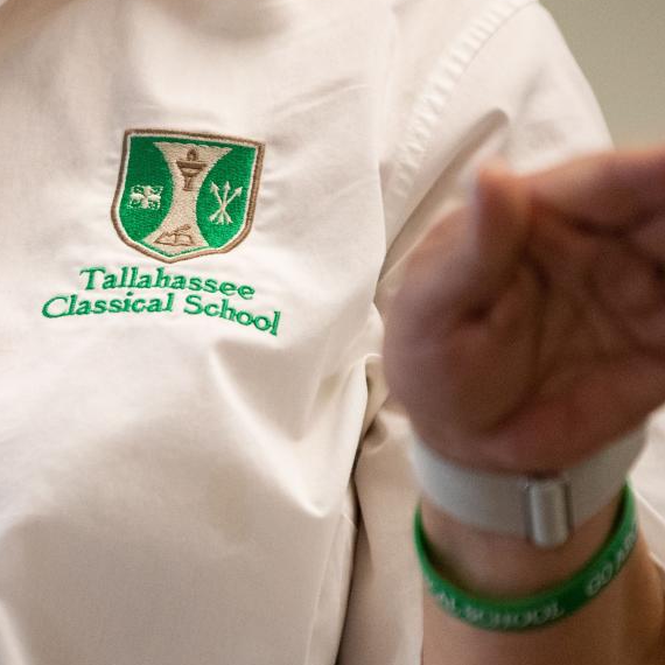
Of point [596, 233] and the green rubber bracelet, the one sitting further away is the green rubber bracelet.
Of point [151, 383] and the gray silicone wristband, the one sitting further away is point [151, 383].
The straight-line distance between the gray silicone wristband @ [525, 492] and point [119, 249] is twenty-four centimetres.
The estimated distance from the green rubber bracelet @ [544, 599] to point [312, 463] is sixteen centimetres.
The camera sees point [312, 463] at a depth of seventy-one centimetres.
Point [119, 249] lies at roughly seventy-one centimetres from the camera.
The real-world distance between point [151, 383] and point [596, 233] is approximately twenty-five centimetres.
